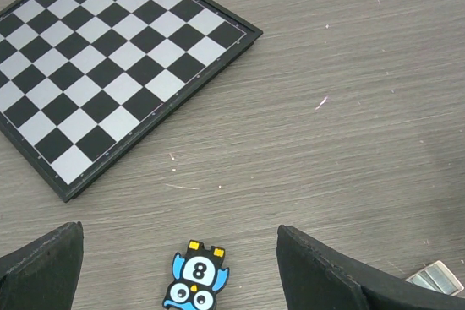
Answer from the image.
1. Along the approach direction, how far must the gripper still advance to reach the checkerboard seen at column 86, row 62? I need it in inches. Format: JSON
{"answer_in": 13.2}
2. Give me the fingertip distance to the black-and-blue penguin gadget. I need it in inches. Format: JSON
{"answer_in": 8.0}
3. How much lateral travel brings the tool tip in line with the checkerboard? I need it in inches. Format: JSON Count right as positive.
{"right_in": -4.8}
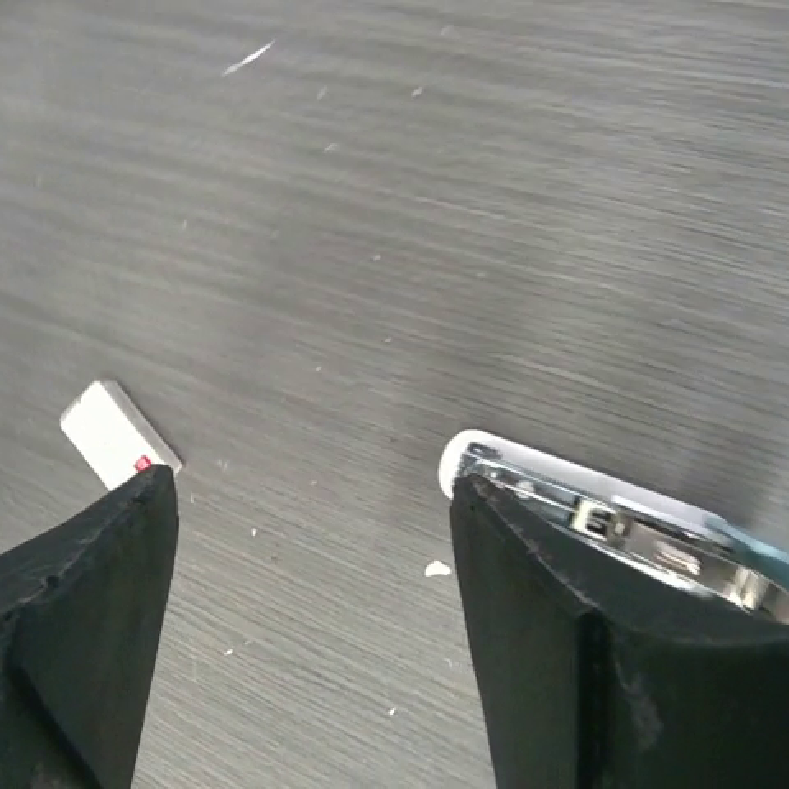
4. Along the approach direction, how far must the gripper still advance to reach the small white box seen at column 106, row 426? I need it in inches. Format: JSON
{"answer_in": 4.7}
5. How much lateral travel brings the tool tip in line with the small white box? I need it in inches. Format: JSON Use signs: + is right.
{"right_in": -3.9}
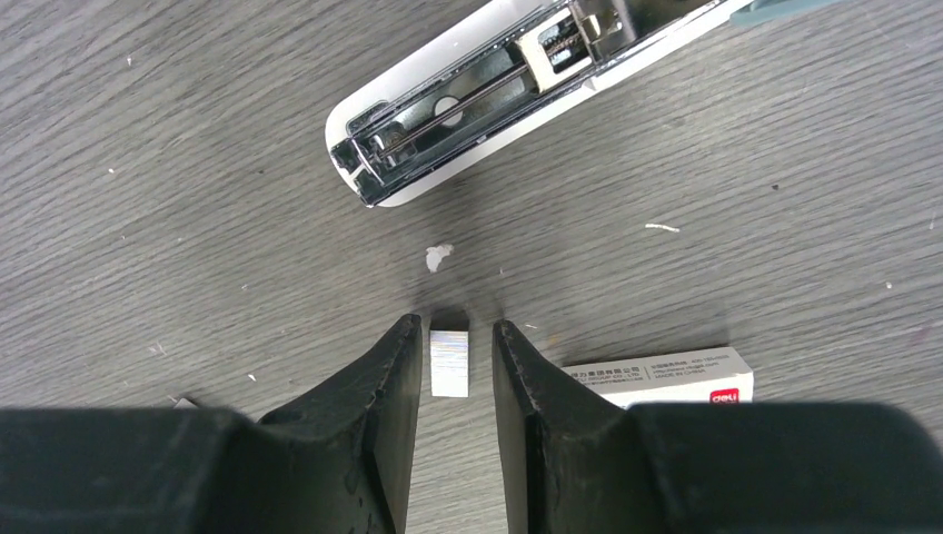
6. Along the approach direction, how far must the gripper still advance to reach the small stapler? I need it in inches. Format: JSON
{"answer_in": 0.5}
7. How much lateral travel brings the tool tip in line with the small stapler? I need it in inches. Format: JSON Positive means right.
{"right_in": 0.7}
